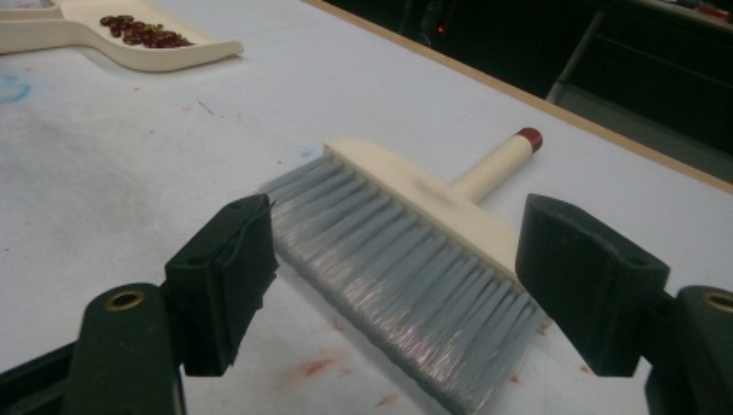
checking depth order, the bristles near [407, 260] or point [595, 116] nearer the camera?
bristles near [407, 260]

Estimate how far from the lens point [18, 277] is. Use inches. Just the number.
6.0

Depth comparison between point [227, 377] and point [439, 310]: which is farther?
point [439, 310]

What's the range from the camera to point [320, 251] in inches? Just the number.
7.1

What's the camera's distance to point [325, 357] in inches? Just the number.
6.2

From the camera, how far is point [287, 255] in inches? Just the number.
7.1

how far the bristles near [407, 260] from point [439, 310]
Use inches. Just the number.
1.2

